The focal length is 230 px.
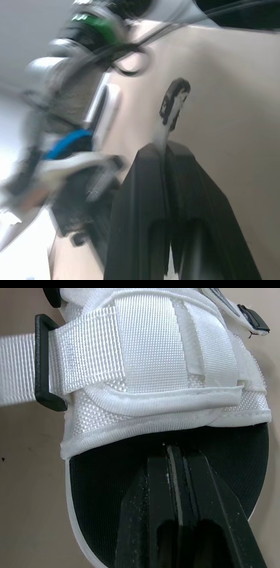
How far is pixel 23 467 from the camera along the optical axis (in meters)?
0.106

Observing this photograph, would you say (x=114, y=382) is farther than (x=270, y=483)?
No

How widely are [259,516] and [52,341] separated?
0.118 meters

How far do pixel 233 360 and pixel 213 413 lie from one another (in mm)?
26

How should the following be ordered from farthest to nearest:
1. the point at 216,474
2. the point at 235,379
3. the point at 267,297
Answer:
the point at 267,297 > the point at 235,379 > the point at 216,474

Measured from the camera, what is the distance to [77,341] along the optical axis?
8.4 cm

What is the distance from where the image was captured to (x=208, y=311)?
9.7 centimetres

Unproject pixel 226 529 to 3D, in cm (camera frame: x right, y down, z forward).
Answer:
(2.1, 2.5, 5.5)

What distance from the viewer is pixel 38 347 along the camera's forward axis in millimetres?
84

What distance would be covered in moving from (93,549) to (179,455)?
0.048 meters

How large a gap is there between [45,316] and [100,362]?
0.031 meters

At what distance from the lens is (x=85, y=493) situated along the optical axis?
90mm

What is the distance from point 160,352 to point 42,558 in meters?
0.094

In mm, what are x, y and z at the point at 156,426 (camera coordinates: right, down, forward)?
(6, 0, 81)

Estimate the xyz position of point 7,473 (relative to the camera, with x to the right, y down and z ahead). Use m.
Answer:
(-0.059, 0.020, 0.105)

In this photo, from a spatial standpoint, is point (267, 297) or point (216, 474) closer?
point (216, 474)

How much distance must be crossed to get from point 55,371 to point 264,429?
3.80 inches

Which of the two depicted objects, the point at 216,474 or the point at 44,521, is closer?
the point at 216,474

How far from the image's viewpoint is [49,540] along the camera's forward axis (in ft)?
0.309

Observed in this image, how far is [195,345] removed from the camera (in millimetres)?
86

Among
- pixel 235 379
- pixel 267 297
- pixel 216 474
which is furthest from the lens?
pixel 267 297

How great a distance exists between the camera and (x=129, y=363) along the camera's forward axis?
0.083 meters

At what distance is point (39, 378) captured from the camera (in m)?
0.082
